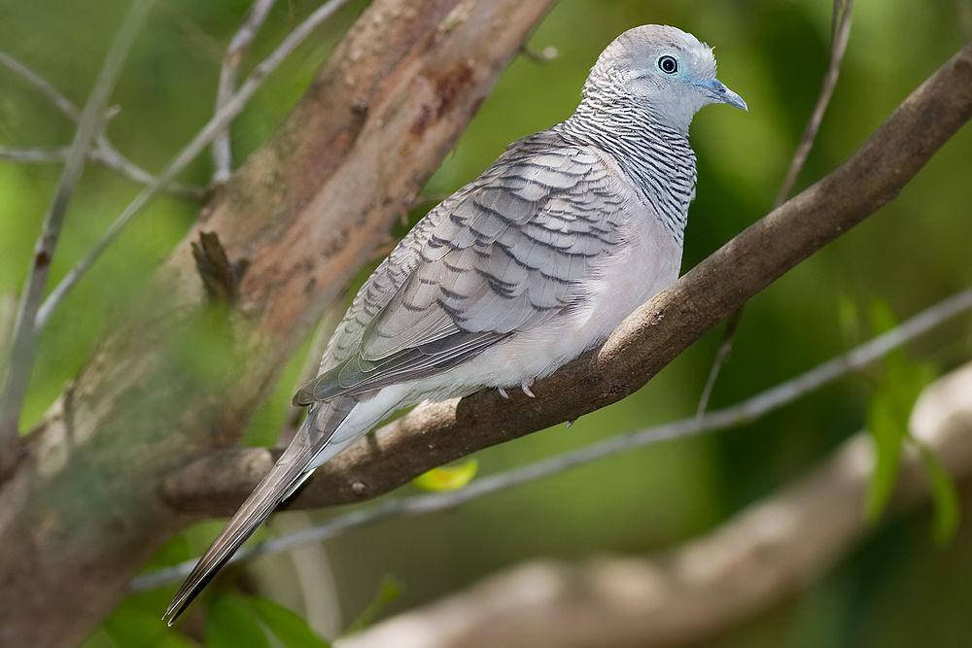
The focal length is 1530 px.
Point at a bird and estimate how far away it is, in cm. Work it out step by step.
Location: (513, 263)
Endpoints: (163, 618), (712, 74)
Span in pixels = √((712 - 163)² + (618 - 74)²) = 773 px
Actual span ≈ 20.0 cm
Distance from the camera = focal length · actual span / span in pixels = 1530 · 20.0 / 773 = 39.6 cm
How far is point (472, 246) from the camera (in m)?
0.396
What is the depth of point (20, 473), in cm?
47.5
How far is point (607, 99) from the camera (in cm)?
38.0
